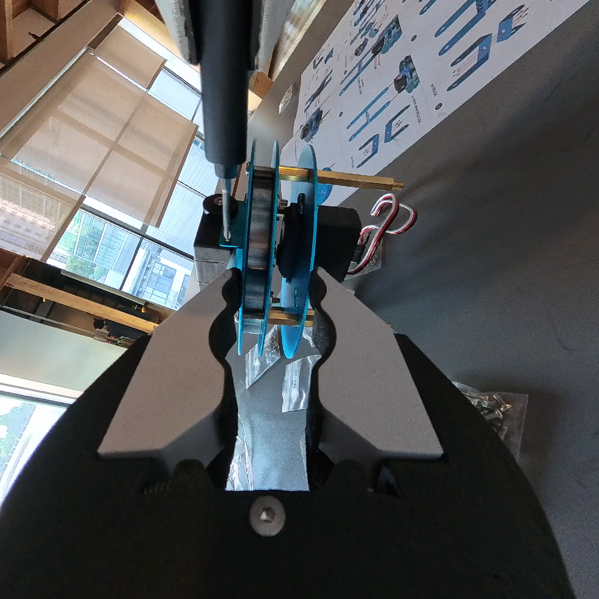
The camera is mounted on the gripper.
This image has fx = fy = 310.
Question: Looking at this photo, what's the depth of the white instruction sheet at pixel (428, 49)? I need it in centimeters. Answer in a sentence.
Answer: From where the picture was taken, the white instruction sheet at pixel (428, 49) is about 26.5 centimeters away.

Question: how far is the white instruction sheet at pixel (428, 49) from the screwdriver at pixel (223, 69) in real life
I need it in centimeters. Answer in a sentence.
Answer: Between the screwdriver at pixel (223, 69) and the white instruction sheet at pixel (428, 49), the distance is 25.0 centimeters.

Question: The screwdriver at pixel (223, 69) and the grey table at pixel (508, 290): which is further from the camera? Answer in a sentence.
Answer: Seen from the camera, of the screwdriver at pixel (223, 69) and the grey table at pixel (508, 290) the further one is the grey table.

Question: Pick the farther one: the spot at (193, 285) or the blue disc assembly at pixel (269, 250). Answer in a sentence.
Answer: Of the pair the spot at (193, 285) and the blue disc assembly at pixel (269, 250), the one farther out is the spot at (193, 285).

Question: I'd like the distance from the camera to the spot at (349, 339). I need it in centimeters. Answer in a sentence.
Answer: The spot at (349, 339) has a depth from the camera of 9.3 centimeters.

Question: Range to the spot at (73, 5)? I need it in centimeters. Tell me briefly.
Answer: The spot at (73, 5) sits 413.4 centimeters from the camera.

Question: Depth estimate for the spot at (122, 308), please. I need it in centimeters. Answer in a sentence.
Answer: The photo places the spot at (122, 308) at a depth of 308.8 centimeters.

